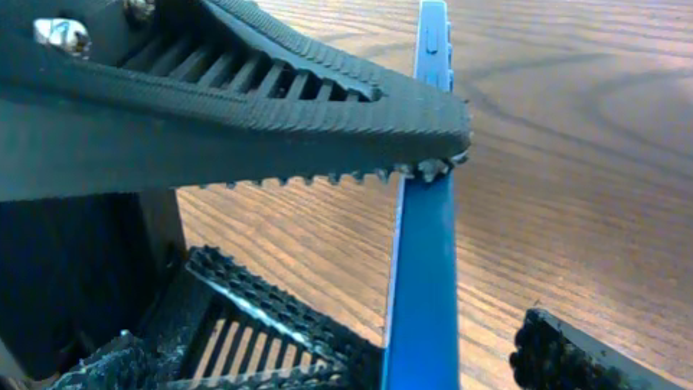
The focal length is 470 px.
How much lateral travel brings the tool tip in line with the phone at (426, 296), in mm? Tell me briefly. -> From here, 17 mm to the right.
Up or down, in the image from the gripper's camera, to point the fingers at the phone at (426, 296)? Tell me briefly. -> Up, in the image.
Estimate how far from the lens the phone at (426, 296) is. (in mm) Tell me briefly. -> Close to 68 mm.
